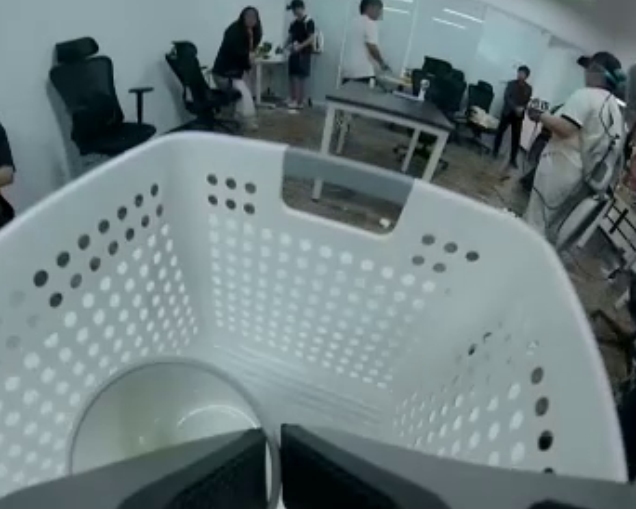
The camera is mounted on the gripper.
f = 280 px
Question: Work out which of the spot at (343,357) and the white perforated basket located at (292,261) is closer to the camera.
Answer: Going with the white perforated basket located at (292,261).

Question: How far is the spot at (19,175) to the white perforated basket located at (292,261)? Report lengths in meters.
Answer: Roughly 2.458 meters.

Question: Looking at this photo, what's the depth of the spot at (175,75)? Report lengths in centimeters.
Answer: Approximately 266.0 centimeters.

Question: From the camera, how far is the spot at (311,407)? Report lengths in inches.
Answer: Estimated at 9.9 inches.

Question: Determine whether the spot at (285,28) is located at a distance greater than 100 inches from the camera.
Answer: Yep

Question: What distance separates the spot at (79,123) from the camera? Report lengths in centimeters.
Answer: Close to 150.4 centimeters.

